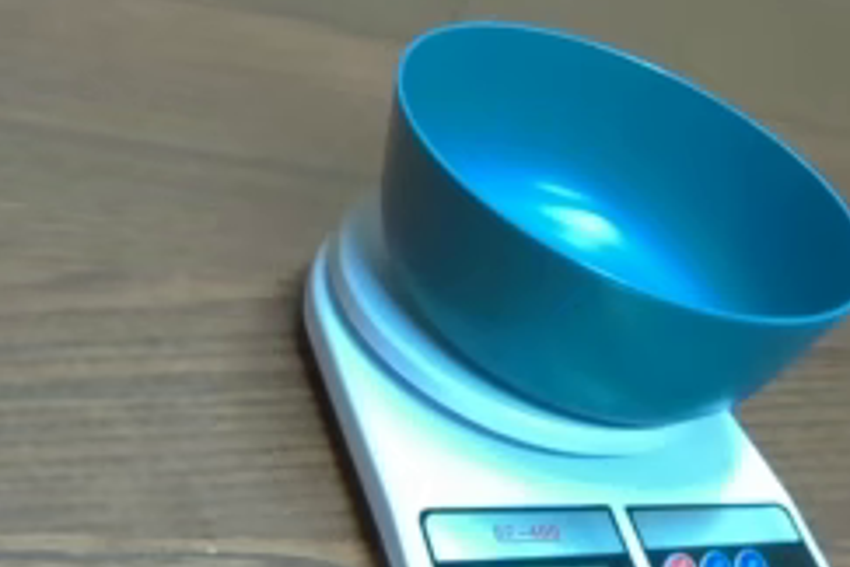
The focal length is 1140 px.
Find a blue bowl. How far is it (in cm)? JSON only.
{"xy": [575, 201], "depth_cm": 45.2}
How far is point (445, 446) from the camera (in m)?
0.35
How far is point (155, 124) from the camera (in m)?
0.48
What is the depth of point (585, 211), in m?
0.45
